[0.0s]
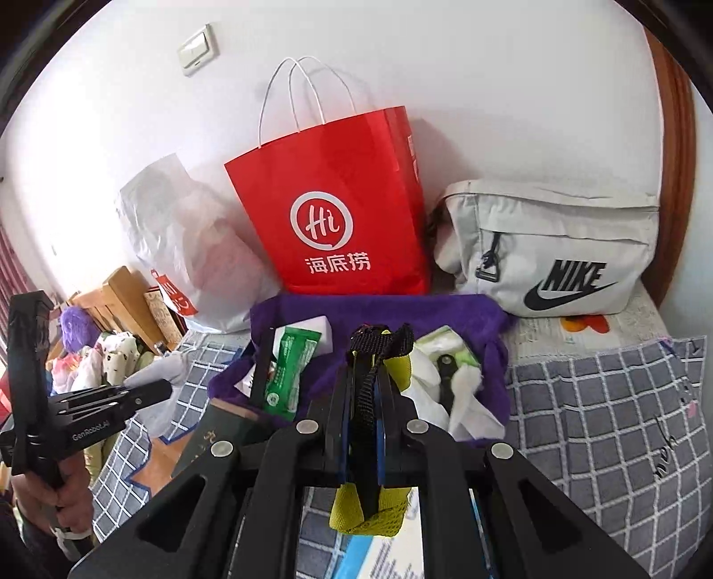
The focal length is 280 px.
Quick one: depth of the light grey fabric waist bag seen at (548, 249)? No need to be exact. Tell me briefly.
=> Approximately 10 inches.
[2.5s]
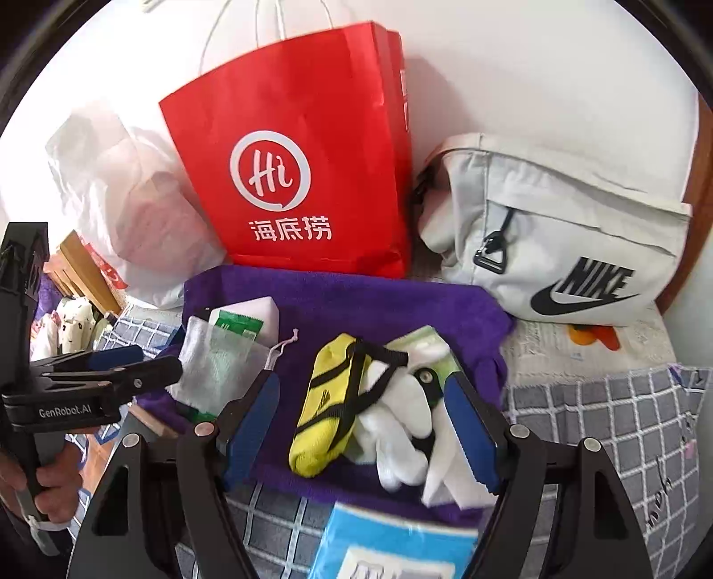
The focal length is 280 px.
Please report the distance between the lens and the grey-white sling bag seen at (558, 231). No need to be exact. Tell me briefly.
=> Depth: 7 inches.
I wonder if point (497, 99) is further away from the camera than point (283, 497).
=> Yes.
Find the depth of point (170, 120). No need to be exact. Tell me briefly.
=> Maybe 7 inches.
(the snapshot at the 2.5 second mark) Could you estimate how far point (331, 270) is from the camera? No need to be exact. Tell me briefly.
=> It's roughly 12 inches from the lens.
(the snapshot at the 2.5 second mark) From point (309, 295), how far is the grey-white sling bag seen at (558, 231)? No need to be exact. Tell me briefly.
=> About 10 inches, straight-line.
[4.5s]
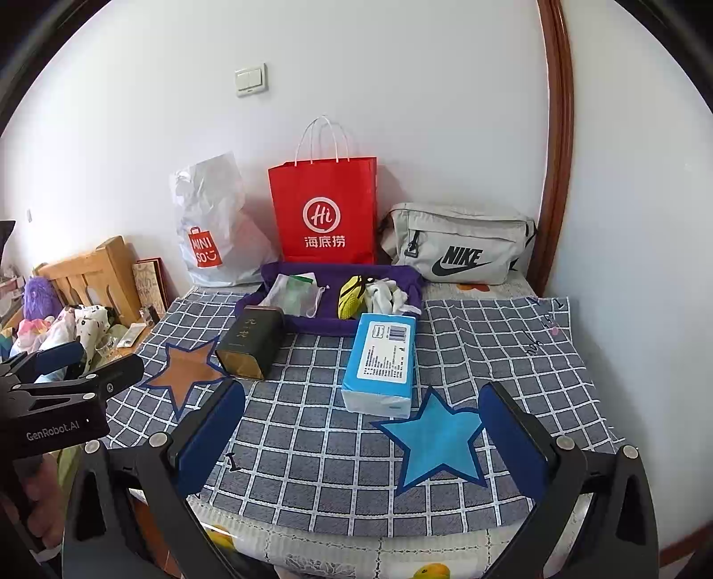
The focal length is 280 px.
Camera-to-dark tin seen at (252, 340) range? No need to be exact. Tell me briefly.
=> I'd say 16 inches.
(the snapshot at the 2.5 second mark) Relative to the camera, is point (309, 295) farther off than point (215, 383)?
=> Yes.
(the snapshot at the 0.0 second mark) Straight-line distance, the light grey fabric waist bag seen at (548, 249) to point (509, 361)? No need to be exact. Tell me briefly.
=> I get 6 inches.
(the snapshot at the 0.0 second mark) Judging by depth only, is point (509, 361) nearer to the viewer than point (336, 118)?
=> Yes.
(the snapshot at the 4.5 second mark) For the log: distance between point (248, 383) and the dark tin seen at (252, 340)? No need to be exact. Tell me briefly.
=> Around 3 inches.
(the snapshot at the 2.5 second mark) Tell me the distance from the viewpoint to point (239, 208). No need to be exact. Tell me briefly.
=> 10 inches.
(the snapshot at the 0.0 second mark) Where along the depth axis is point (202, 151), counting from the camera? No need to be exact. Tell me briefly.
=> Maybe 16 inches.
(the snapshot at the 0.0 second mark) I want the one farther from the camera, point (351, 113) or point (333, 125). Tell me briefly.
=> point (351, 113)
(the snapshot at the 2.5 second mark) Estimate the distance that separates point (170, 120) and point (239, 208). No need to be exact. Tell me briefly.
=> I'd say 5 inches.
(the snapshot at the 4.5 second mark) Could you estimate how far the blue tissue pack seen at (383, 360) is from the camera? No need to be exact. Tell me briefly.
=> Roughly 14 inches from the viewpoint.
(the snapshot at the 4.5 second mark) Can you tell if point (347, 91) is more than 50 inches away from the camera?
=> No.
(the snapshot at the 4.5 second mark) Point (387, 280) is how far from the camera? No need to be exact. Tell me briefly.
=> 23 inches or so.
